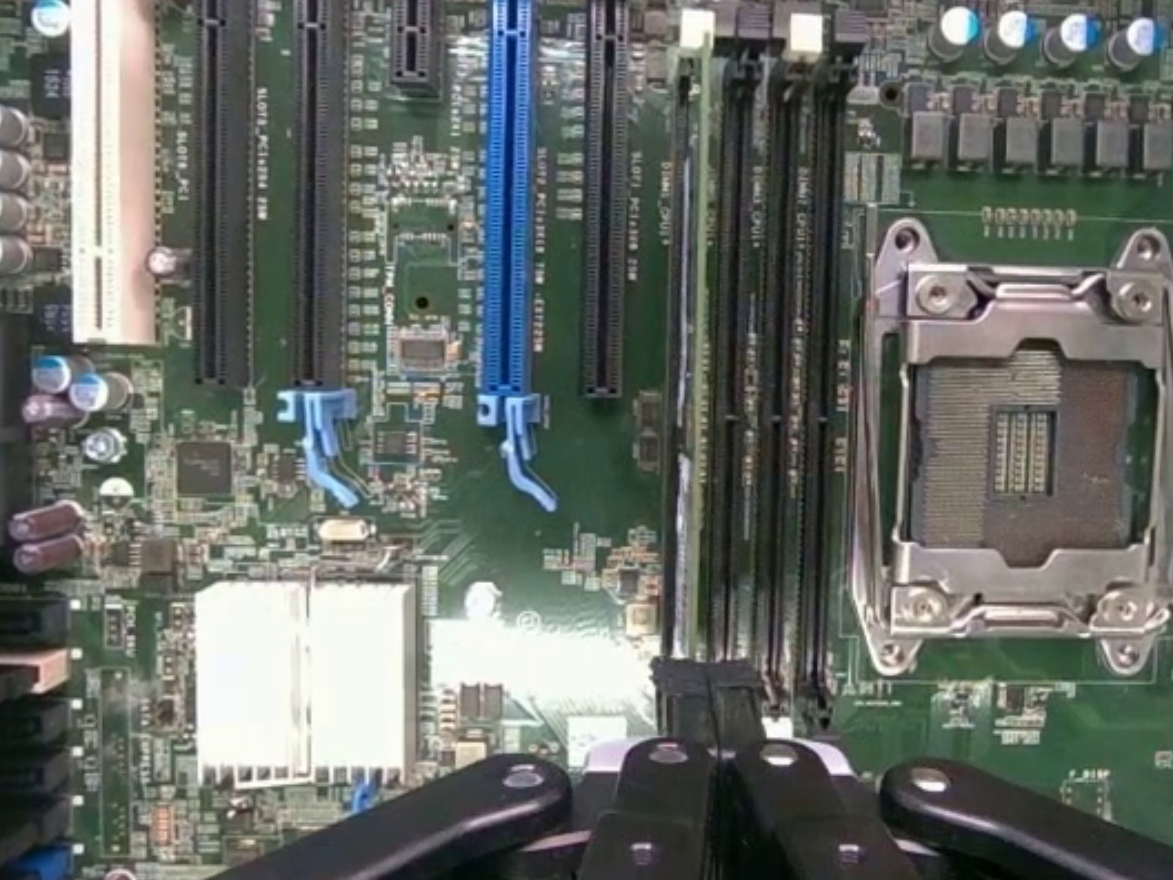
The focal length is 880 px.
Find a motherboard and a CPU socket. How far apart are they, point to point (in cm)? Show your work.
Motherboard: at (529, 292), depth ≈ 19.0 cm
CPU socket: at (1023, 450), depth ≈ 19.7 cm
Difference in the image plane ≈ 11.5 cm
Depth difference = 19.7 - 19.0 = 0.7 cm
Straight-line distance = sqrt(difference in the image plane^2 + depth difference^2) = sqrt(11.5^2 + 0.7^2) = 11.5 cm
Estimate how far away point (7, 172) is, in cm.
18.1
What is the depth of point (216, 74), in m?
0.18
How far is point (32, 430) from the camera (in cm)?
18.6
